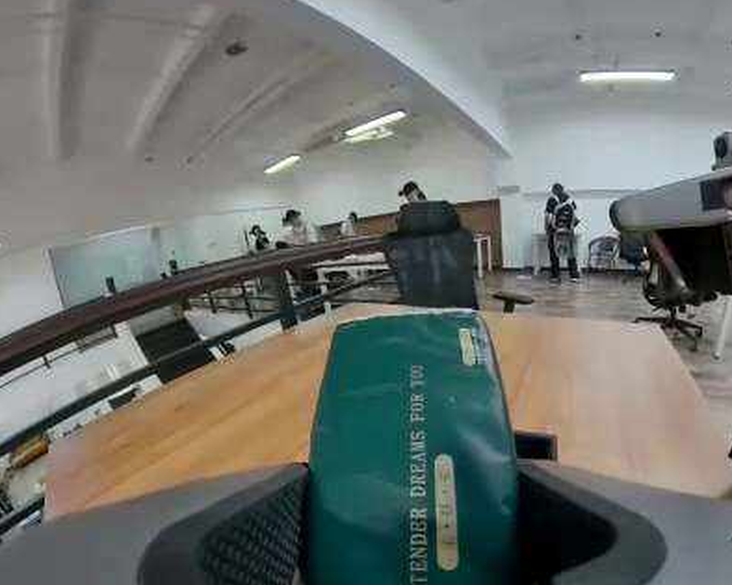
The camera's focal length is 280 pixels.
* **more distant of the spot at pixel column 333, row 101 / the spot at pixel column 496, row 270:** The spot at pixel column 496, row 270.
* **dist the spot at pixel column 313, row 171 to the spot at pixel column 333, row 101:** 7.9 ft.
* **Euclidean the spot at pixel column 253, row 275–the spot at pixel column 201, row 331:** 17.5 ft.
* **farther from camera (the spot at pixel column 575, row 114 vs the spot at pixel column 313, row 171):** The spot at pixel column 313, row 171.
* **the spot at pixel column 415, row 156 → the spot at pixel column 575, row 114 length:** 10.0 ft.
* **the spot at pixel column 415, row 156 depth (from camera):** 17.8 ft.
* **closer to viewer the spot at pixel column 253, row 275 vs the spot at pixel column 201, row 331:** The spot at pixel column 253, row 275.
